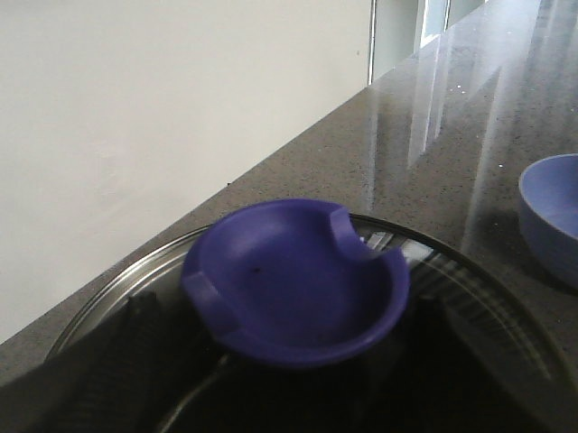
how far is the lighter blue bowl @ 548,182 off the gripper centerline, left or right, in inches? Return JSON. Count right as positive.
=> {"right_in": 9.2}
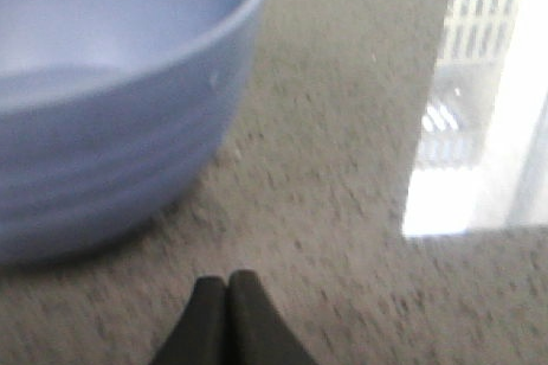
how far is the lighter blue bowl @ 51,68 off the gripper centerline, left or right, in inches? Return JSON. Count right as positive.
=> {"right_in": -2.9}
